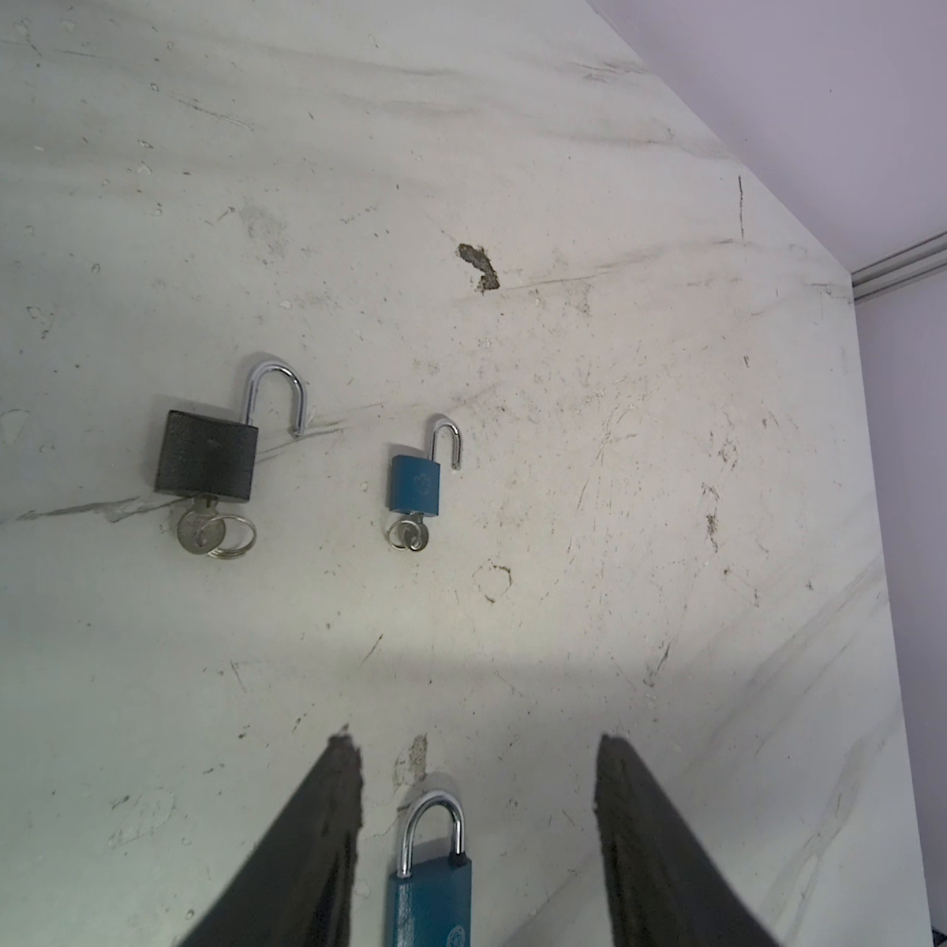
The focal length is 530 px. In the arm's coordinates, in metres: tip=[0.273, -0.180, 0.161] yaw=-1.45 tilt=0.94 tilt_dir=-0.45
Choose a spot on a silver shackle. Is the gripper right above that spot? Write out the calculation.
Silver shackle: pixel (434, 797)
Going straight down, the gripper lands at: (257, 698)
Error right in the image ~ 0.077 m
Error up in the image ~ -0.044 m
Image right, in the arm's axes = (cos(yaw), sin(yaw)) = (cos(-1.45), sin(-1.45)) = (0.121, -0.993)
Image up, in the arm's axes = (-sin(yaw), cos(yaw)) = (0.993, 0.121)
Move = error right * image right + error up * image up = 0.077 * (0.121, -0.993) + (-0.044) * (0.993, 0.121) = (-0.034, -0.082) m
New position = tip + move = (0.273, -0.180) + (-0.034, -0.082) = (0.239, -0.262) m
Length of the move = sqrt((-0.034)**2 + (-0.082)**2) = 0.089 m
Lined up (within 0.02 m)? 0.089 >= 0.02, so no
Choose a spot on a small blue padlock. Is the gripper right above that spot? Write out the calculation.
Small blue padlock: pixel (434, 885)
Going straight down, the gripper lands at: (257, 698)
Error right in the image ~ 0.074 m
Error up in the image ~ -0.071 m
Image right, in the arm's axes = (cos(yaw), sin(yaw)) = (cos(-1.45), sin(-1.45)) = (0.121, -0.993)
Image up, in the arm's axes = (-sin(yaw), cos(yaw)) = (0.993, 0.121)
Move = error right * image right + error up * image up = 0.074 * (0.121, -0.993) + (-0.071) * (0.993, 0.121) = (-0.062, -0.082) m
New position = tip + move = (0.273, -0.180) + (-0.062, -0.082) = (0.211, -0.262) m
Length of the move = sqrt((-0.062)**2 + (-0.082)**2) = 0.103 m
Lined up (within 0.02 m)? 0.103 >= 0.02, so no
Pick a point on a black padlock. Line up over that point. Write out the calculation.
Black padlock: pixel (208, 451)
Going straight down, the gripper lands at: (257, 698)
Error right in the image ~ -0.029 m
Error up in the image ~ 0.083 m
Image right, in the arm's axes = (cos(yaw), sin(yaw)) = (cos(-1.45), sin(-1.45)) = (0.121, -0.993)
Image up, in the arm's axes = (-sin(yaw), cos(yaw)) = (0.993, 0.121)
Move = error right * image right + error up * image up = -0.029 * (0.121, -0.993) + 0.083 * (0.993, 0.121) = (0.079, 0.039) m
New position = tip + move = (0.273, -0.180) + (0.079, 0.039) = (0.352, -0.141) m
Length of the move = sqrt(0.079**2 + 0.039**2) = 0.088 m
Lined up before the move (within 0.02 m)? 0.088 >= 0.02, so no
